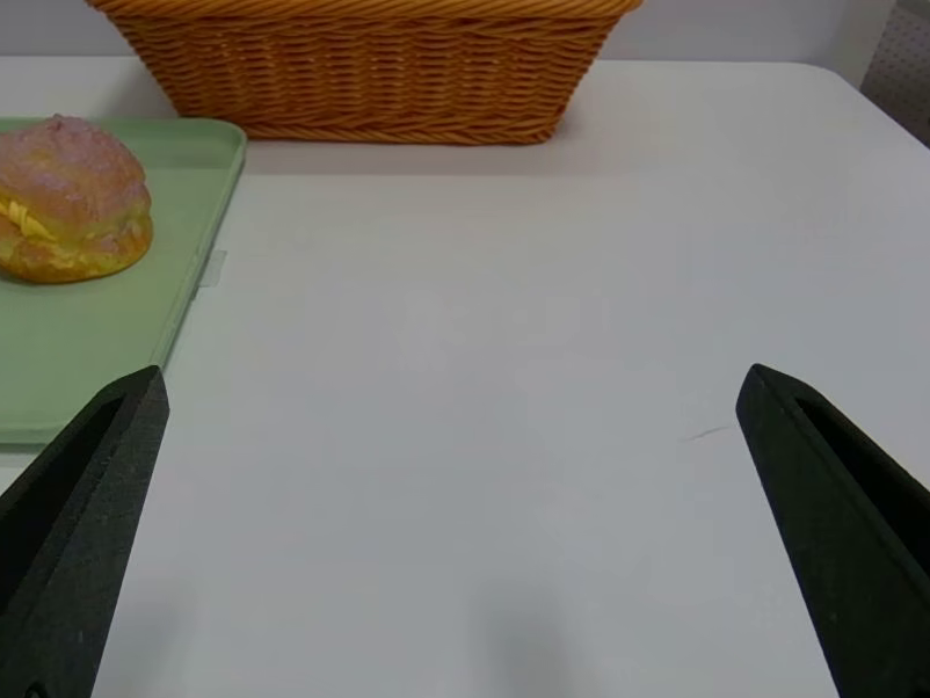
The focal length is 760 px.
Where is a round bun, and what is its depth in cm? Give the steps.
Pixel: (57, 218)
Opposite edges: (37, 123), (73, 281)
Apparent size = sqrt((73 - 37)^2 + (281 - 123)^2) = 162 px
Actual size ≈ 6.9 cm
Depth = focal length * actual size / apparent size = 760 * 6.9 / 162 = 32.4 cm
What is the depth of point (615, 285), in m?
0.339
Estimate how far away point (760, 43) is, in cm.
56.3
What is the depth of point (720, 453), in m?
0.261
